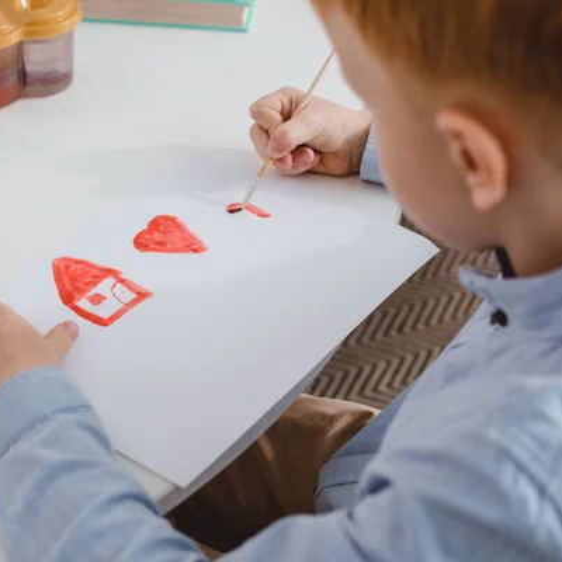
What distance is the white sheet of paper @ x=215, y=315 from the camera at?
about 97.4 cm
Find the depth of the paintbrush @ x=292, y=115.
about 112.7 cm
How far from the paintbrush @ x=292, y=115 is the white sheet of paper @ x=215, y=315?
about 22.8 cm
